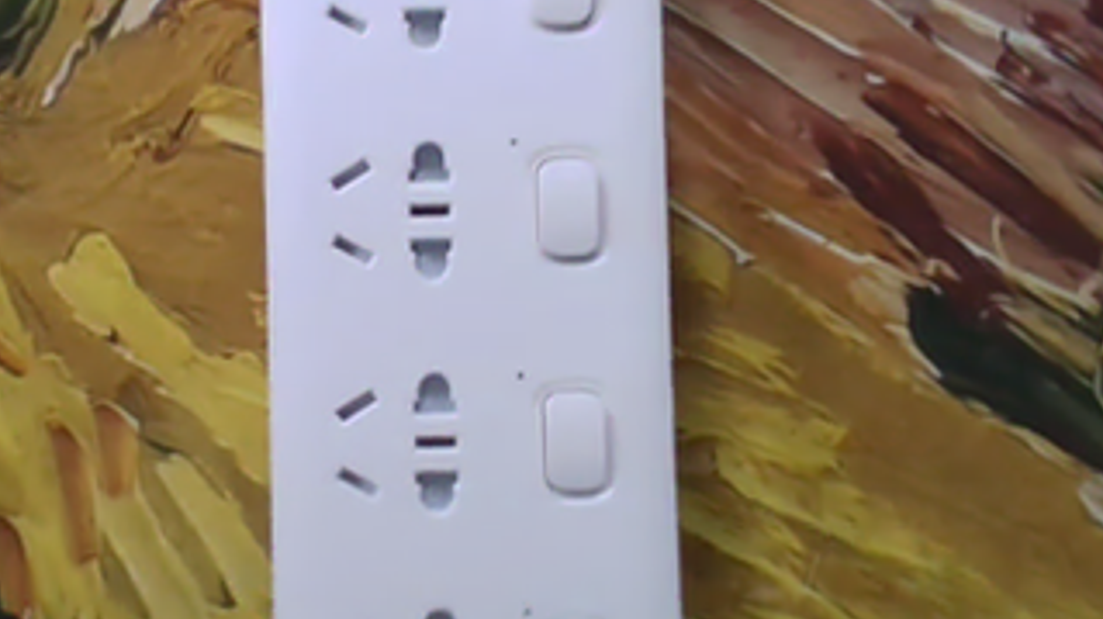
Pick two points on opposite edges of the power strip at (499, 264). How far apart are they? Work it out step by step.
Real size ≈ 7.2 cm
Opposite edges: (268, 269), (669, 261)
Size in the image = √((669 - 268)² + (269 - 261)²) = 401 px
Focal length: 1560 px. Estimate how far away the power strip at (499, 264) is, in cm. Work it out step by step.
Distance = focal length × real size / size in the image = 1560 × 7.2 / 401 = 28.0 cm
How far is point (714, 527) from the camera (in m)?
0.307
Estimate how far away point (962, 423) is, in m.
0.307
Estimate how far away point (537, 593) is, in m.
0.277
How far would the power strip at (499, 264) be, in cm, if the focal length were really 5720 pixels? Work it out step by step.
Distance = focal length × real size / size in the image = 5720 × 7.2 / 401 = 102.7 cm
